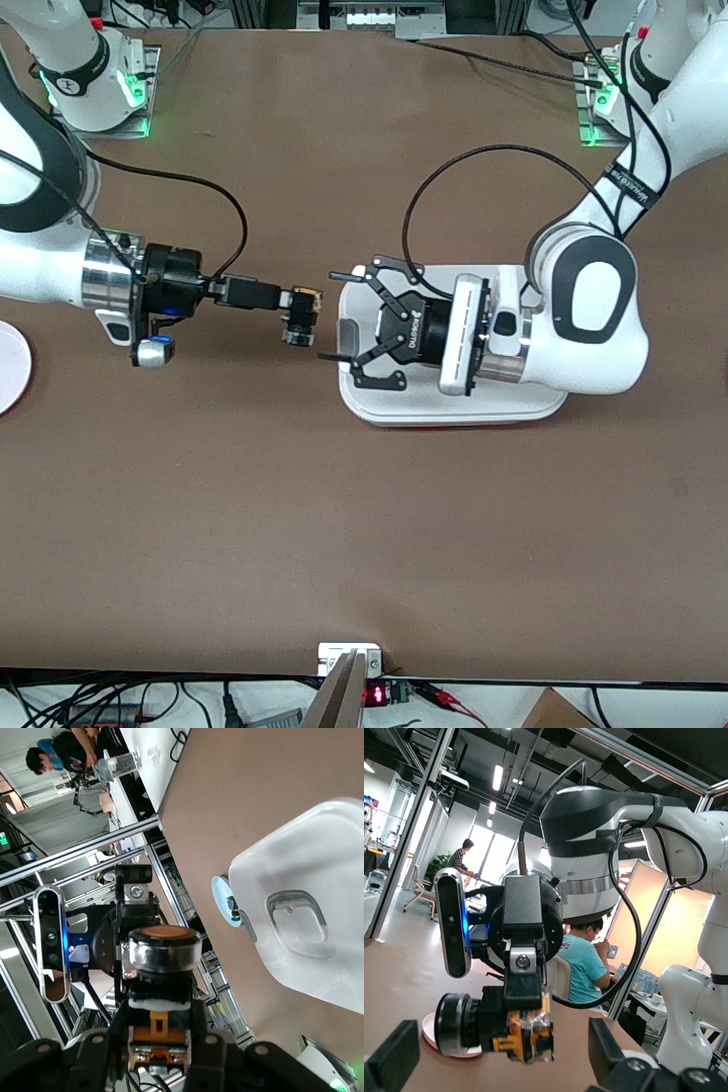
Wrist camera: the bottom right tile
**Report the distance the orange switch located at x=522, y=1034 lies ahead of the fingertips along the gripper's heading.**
3.3 cm

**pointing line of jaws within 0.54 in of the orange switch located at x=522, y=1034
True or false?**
False

